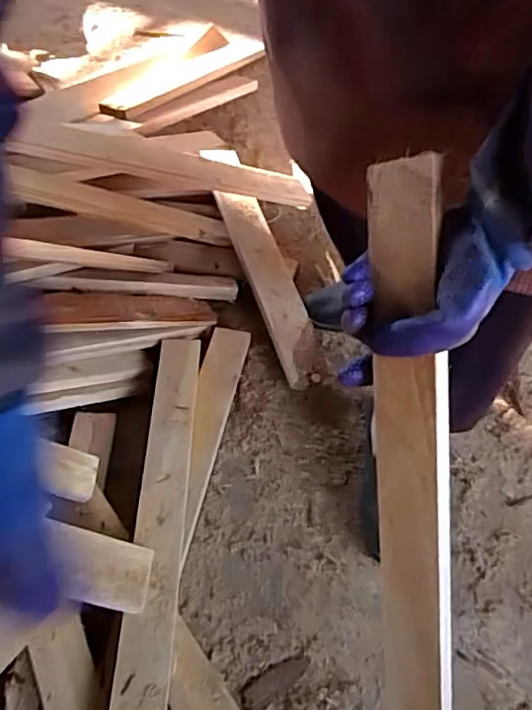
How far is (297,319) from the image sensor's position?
2.888 ft

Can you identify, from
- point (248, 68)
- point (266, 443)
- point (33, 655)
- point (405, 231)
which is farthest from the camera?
point (248, 68)

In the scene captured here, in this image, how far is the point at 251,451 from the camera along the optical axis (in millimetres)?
795

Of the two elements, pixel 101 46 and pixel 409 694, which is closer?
pixel 409 694

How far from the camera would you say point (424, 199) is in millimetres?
399

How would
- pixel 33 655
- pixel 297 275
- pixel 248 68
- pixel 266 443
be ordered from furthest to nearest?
pixel 248 68, pixel 297 275, pixel 266 443, pixel 33 655

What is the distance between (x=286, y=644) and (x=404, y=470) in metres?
0.322

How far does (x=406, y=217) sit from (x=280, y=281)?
1.682 ft

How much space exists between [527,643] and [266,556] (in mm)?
311

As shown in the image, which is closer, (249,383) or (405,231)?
(405,231)

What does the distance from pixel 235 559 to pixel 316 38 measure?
56.1 centimetres

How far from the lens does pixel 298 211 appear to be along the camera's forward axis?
1.108 meters

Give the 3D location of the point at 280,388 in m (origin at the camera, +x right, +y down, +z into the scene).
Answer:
(0.022, 0.049, 0.858)

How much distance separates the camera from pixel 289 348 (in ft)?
2.791

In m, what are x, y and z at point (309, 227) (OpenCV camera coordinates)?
(0.080, -0.231, 1.070)

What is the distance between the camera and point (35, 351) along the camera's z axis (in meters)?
0.351

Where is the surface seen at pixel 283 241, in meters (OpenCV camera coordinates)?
(0.033, -0.203, 1.052)

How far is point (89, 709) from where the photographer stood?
0.583m

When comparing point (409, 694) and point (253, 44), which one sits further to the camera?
point (253, 44)

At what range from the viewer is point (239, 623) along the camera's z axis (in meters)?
0.665

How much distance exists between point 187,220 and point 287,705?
727 mm

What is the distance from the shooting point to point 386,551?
47.4 centimetres

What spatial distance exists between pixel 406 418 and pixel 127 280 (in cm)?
60.2
